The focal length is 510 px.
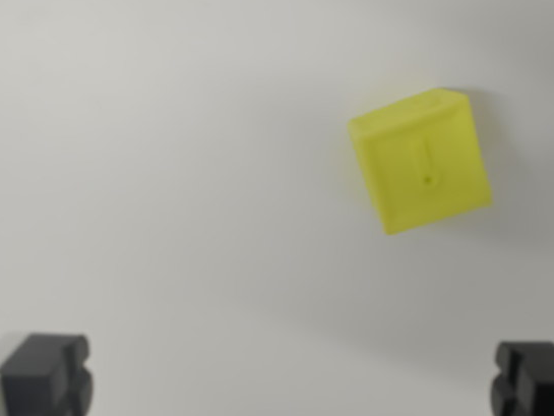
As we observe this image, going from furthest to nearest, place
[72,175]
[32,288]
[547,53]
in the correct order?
[32,288] > [72,175] > [547,53]

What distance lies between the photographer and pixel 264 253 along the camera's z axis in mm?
318

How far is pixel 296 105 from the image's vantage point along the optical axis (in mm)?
293

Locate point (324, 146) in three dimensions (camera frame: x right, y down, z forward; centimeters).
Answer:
(2.8, -3.6, 29.9)

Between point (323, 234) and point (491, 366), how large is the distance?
0.14m

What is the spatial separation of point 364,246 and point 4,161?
0.22 metres

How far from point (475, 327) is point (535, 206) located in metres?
0.09

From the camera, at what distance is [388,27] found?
0.28m

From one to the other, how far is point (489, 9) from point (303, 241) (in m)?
0.17

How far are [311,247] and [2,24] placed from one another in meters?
0.21

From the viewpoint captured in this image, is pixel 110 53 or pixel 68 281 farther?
pixel 68 281

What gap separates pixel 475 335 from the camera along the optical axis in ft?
1.08

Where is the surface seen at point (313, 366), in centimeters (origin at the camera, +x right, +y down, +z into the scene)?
(2.4, 10.5, 33.9)

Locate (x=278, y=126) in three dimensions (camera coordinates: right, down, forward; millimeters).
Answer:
(1, -47, 297)

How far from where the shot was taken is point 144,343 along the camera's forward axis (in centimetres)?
33.7

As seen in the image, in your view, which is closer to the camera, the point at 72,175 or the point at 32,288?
the point at 72,175

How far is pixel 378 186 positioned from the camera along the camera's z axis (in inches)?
10.02

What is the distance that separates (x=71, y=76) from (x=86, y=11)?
0.04 m

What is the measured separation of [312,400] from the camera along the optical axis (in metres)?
0.35

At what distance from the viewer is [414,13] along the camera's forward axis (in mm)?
278

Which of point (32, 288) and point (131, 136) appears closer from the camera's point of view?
point (131, 136)

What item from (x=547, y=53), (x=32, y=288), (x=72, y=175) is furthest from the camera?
(x=32, y=288)

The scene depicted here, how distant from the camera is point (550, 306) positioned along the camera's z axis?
1.059 ft
